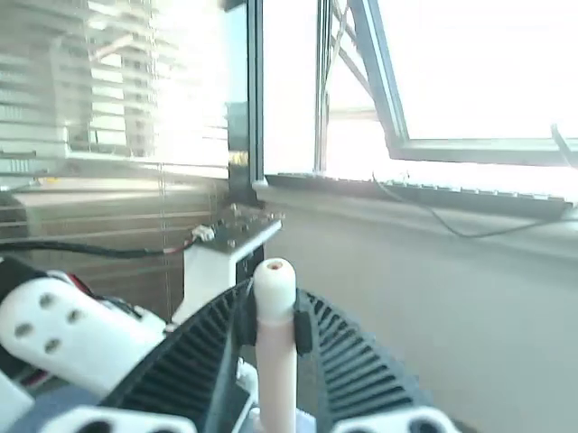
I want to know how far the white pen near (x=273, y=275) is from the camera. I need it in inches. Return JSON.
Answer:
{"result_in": 4.7}
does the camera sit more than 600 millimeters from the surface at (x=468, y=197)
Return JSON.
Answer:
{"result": false}
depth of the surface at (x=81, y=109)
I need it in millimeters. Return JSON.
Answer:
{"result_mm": 595}
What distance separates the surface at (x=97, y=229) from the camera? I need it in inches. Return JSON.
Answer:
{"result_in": 25.1}
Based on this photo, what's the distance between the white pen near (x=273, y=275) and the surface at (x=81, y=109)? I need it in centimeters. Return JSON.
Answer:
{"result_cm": 59.3}
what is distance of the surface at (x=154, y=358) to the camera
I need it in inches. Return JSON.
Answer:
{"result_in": 3.6}
